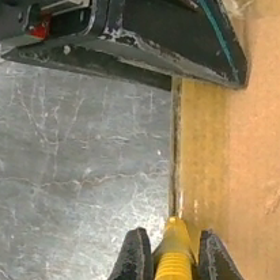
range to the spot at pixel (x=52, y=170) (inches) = 11.5
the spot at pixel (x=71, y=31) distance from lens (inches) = 6.6
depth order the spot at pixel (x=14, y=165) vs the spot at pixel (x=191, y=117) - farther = spot at pixel (x=14, y=165)
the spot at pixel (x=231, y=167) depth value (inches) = 8.4
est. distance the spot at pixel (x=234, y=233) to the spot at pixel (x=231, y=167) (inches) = 1.0
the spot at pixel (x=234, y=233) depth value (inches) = 8.2
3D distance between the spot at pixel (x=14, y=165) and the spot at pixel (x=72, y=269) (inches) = 2.7
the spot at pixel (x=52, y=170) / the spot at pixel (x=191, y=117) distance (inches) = 4.0
